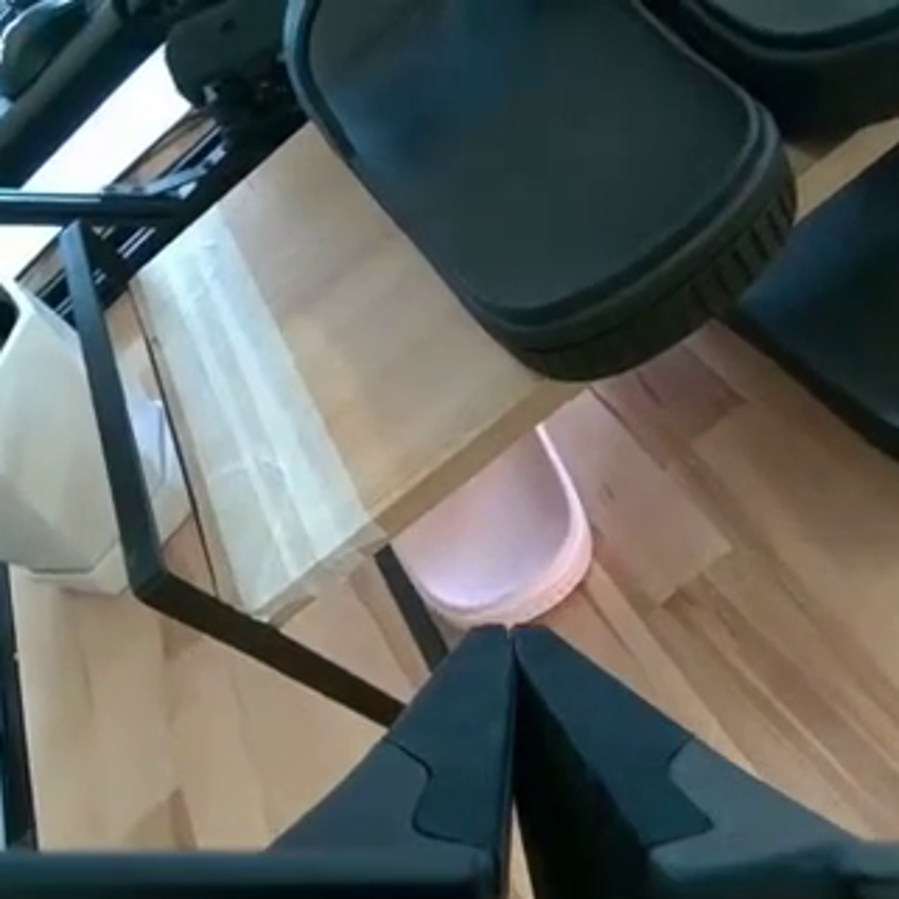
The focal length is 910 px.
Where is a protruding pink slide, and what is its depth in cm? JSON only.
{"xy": [499, 550], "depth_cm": 38.5}
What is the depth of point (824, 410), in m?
0.346
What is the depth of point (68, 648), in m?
0.526
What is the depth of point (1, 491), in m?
0.449
